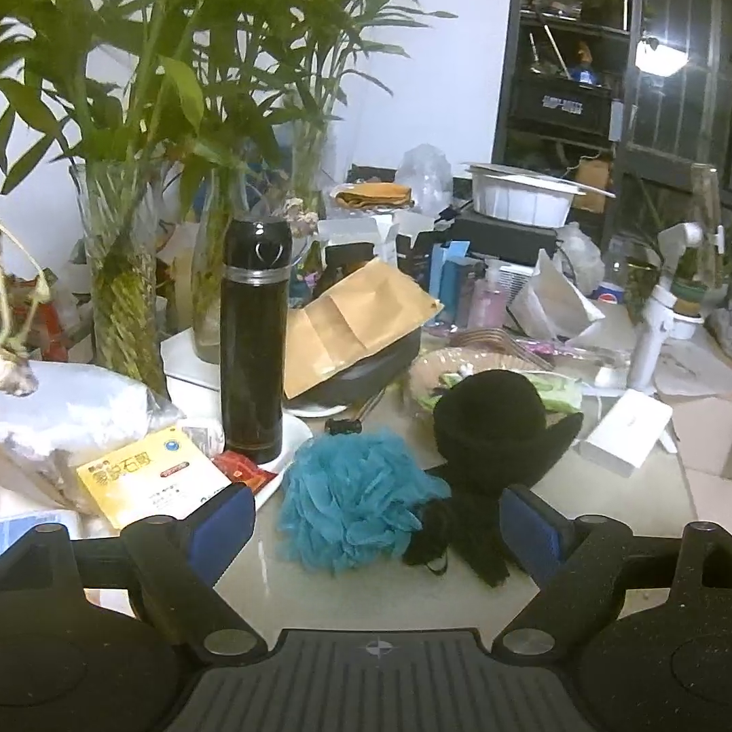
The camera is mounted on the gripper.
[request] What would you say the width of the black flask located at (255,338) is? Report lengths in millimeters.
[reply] approx. 60 mm
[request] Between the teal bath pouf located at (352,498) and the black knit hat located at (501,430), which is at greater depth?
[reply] the black knit hat
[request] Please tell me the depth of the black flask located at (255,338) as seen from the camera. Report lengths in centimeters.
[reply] approx. 44.3 cm
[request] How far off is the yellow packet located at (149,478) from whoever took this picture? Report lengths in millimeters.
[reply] approx. 385 mm
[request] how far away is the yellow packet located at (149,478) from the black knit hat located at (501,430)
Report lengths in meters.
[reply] approx. 0.323 m
